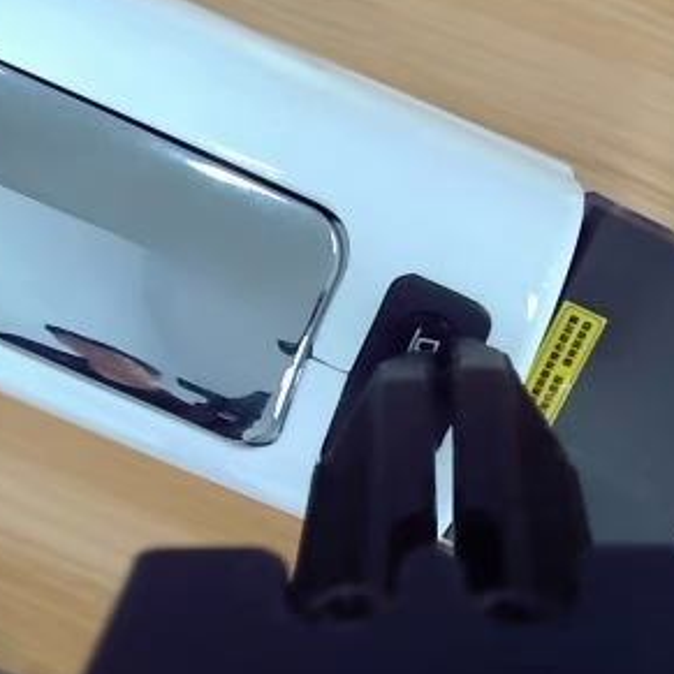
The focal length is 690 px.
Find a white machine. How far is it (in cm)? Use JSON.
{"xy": [149, 221], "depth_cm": 12.5}
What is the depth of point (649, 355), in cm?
18.0
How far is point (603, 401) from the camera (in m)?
0.185
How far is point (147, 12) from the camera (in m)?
0.136
